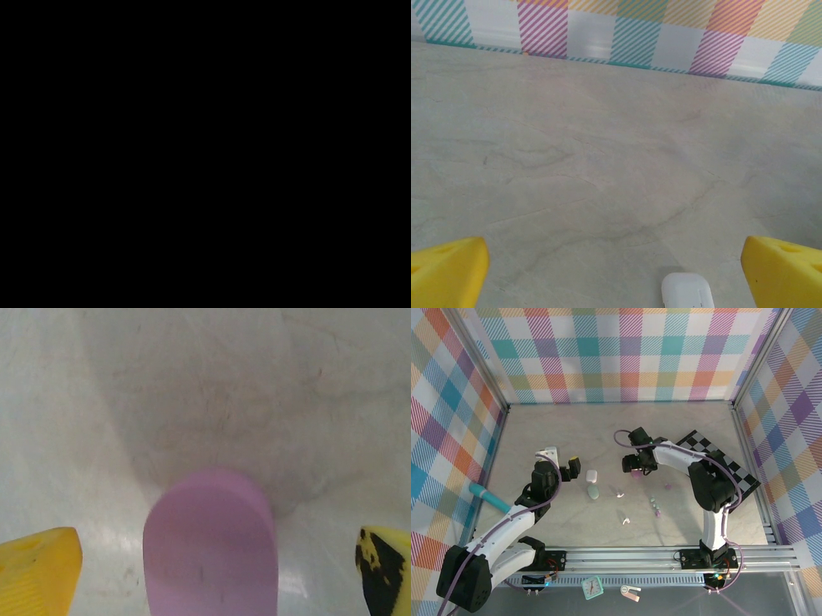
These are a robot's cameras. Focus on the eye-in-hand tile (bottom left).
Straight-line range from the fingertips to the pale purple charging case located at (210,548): 0.1in.
